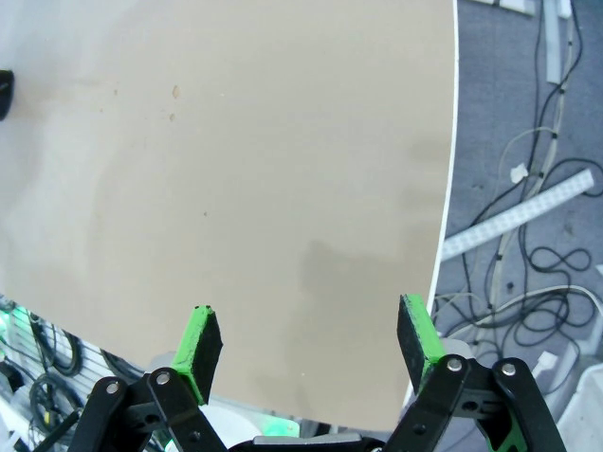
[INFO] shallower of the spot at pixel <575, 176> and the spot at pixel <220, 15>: the spot at pixel <220, 15>
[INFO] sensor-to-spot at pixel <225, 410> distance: 0.474 metres
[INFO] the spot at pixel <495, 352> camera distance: 1.081 metres
